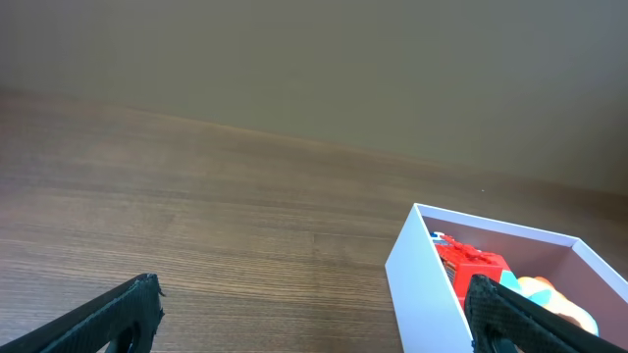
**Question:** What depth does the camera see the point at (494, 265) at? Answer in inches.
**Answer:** Along the camera's viewing axis, the point at (494, 265) is 10.5 in out.

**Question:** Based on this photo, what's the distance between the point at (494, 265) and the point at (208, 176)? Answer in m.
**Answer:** Going straight from the point at (494, 265) to the point at (208, 176) covers 0.355 m.

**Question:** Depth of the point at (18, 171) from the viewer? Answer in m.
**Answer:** Looking through the camera, the point at (18, 171) is about 0.366 m away.

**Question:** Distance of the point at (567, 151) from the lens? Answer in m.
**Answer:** The distance between the lens and the point at (567, 151) is 0.686 m.

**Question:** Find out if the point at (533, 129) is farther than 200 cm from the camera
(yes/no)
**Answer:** no

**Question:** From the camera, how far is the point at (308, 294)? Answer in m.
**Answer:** The point at (308, 294) lies at roughly 0.309 m from the camera.

